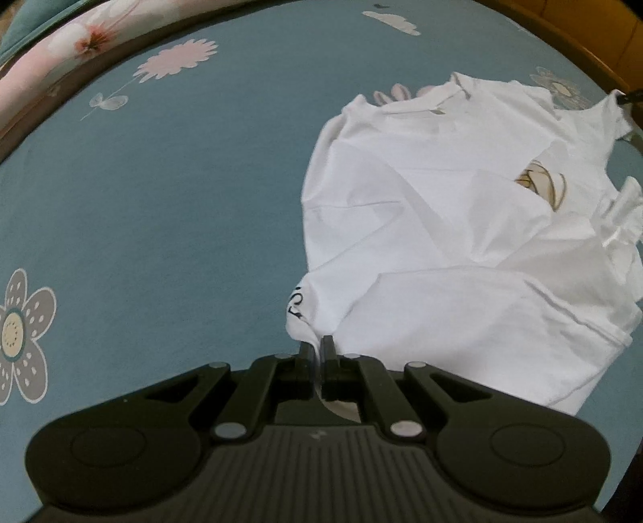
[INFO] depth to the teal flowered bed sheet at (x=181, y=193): 0.252 m
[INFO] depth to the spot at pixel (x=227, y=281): 0.219 m
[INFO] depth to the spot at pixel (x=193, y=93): 0.314 m
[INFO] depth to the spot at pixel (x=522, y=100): 0.305 m
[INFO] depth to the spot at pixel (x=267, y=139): 0.275 m
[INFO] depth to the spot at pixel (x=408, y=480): 0.044 m
